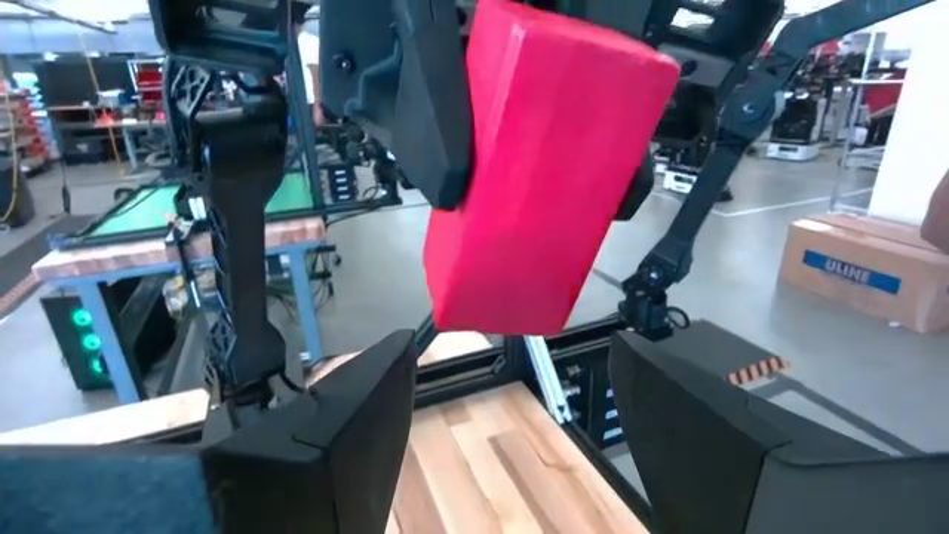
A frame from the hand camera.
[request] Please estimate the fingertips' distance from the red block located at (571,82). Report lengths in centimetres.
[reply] 5.8 cm.
